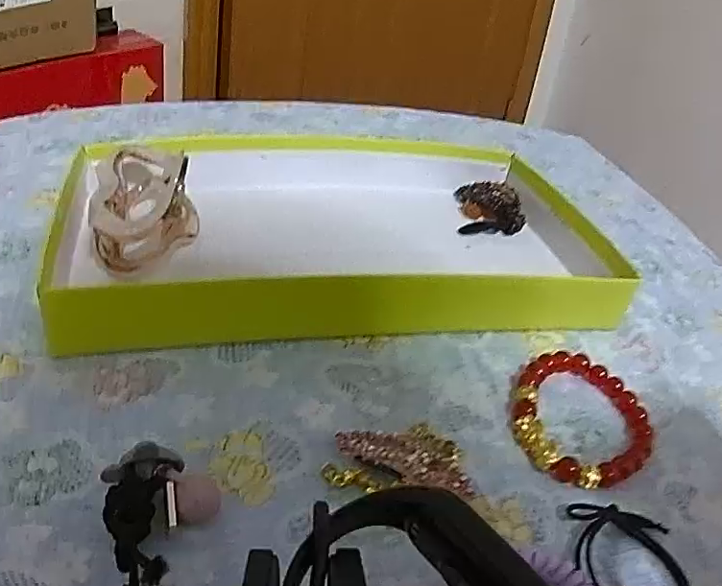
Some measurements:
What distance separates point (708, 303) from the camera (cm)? 35.2 centimetres.
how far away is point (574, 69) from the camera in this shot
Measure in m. 1.447 metres.
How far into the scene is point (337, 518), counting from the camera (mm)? 122 millimetres.
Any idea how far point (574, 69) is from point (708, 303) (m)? 1.303 metres.
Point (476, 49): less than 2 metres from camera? Yes.
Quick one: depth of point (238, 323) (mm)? 229 millimetres.
